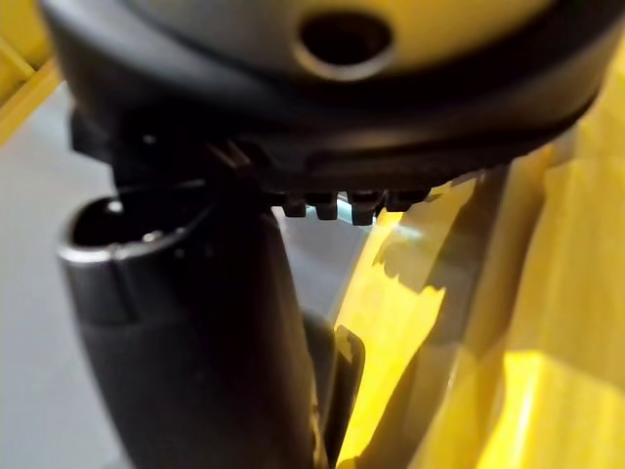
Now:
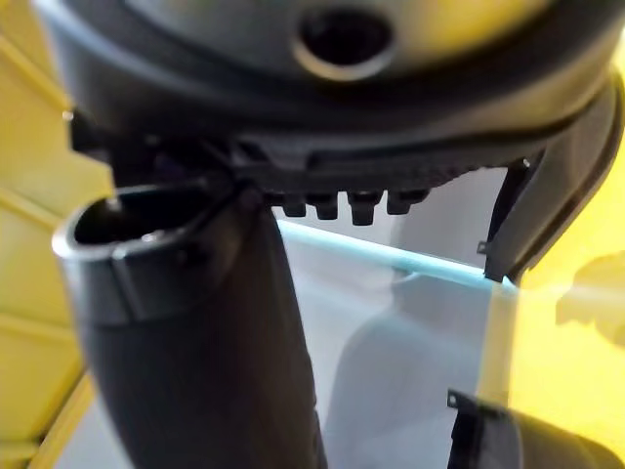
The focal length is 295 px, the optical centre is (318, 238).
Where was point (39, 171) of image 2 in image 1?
out of view
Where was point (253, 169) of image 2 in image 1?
on the gripper
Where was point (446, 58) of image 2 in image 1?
on the gripper
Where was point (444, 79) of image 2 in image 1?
on the gripper
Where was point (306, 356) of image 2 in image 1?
on the gripper
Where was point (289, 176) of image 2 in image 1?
on the gripper
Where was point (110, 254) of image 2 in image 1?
on the gripper
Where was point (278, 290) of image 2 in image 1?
on the gripper
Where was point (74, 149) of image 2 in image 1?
on the gripper
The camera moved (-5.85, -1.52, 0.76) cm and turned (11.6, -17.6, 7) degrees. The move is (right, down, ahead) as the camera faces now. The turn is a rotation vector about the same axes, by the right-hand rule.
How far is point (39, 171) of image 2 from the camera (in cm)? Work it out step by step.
In image 1: out of view, so can't triangulate
Depth by eye ~ 15.5 cm
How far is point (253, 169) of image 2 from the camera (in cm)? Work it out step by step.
In image 1: it moves with the camera, so can't triangulate
Depth by eye ~ 6.0 cm
